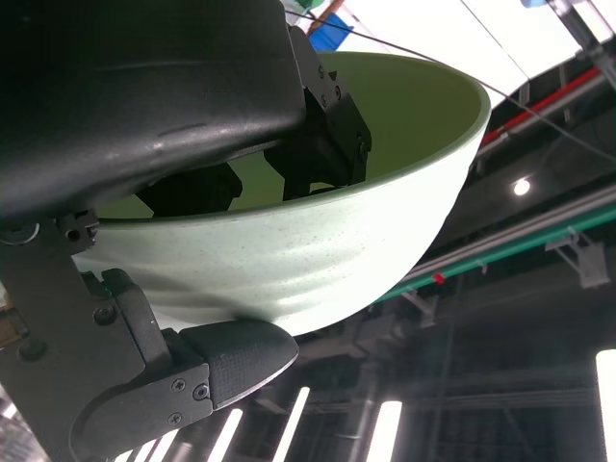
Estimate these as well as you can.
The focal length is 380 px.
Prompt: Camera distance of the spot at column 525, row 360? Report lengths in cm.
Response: 306.9 cm

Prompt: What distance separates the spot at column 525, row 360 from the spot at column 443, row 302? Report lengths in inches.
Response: 42.4 in

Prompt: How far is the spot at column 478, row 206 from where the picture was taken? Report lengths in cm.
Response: 421.9 cm

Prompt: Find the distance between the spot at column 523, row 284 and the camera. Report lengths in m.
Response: 3.445 m

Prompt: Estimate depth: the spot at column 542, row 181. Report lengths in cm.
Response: 370.7 cm

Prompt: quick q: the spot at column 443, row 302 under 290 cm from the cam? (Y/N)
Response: N

